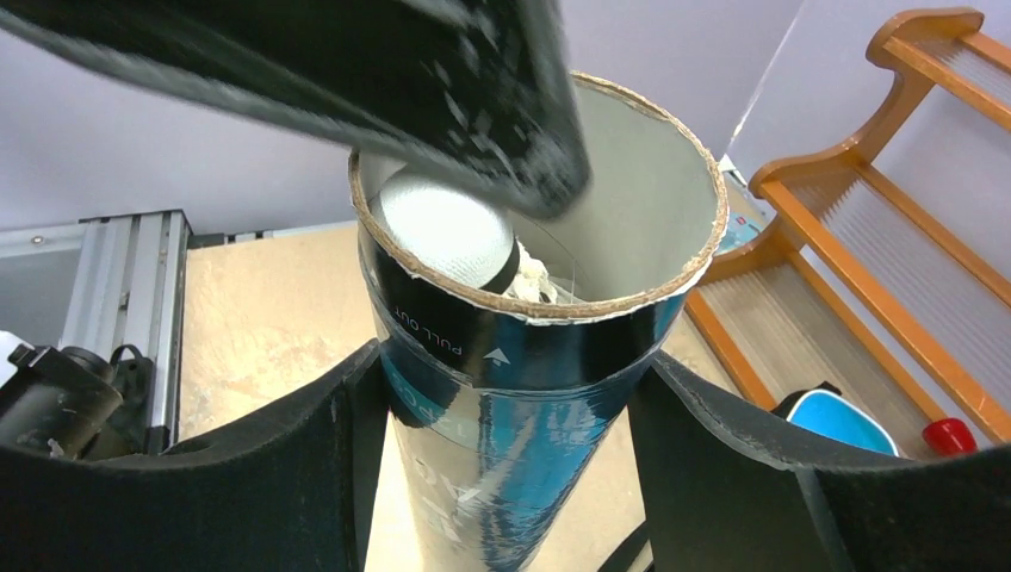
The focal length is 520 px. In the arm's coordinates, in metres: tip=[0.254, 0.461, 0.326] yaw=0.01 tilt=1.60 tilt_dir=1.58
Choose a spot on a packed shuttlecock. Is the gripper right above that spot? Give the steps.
Packed shuttlecock: at (447, 228)
Where the gripper would land: below the picture
Gap right in the picture ≈ -0.017 m
Gap up in the picture ≈ -0.018 m (measured parallel to the ground, though from here the point appears above the landing spot)
Picture right, in the arm's axes = (cos(yaw), sin(yaw)) = (cos(0.01), sin(0.01)) = (1.000, 0.010)
Picture up, in the arm's axes = (-sin(yaw), cos(yaw)) = (-0.010, 1.000)
Move = gap right × picture right + gap up × picture up = -0.017 × (1.000, 0.010) + (-0.018) × (-0.010, 1.000) = (-0.017, -0.018) m
Target = tip + move = (0.254, 0.461) + (-0.017, -0.018) = (0.237, 0.443) m
Length of the move = √((-0.017)² + (-0.018)²) = 0.025 m
Lined up (within 0.02 m)? 0.025 ≥ 0.02, so no
